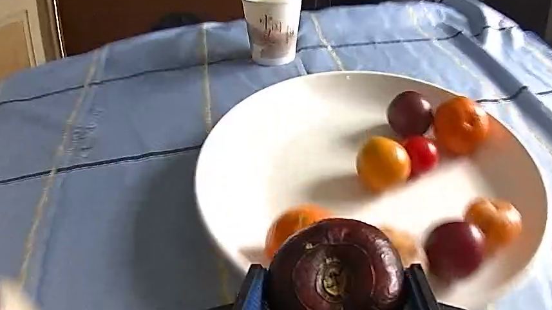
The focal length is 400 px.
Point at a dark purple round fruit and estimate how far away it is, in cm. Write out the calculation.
Pixel: (334, 289)
Endpoints: (267, 283), (402, 283)
Size in pixels = 402 - 267 = 135 px
Real size ≈ 4.0 cm
Depth = focal length × real size / size in pixels = 400 × 4.0 / 135 = 11.9 cm
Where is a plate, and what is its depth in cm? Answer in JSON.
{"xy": [281, 150], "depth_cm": 32.1}
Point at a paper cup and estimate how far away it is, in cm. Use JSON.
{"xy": [270, 5], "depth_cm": 39.4}
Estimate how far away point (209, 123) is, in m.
0.36
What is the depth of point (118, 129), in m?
0.35
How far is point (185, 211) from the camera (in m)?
0.28
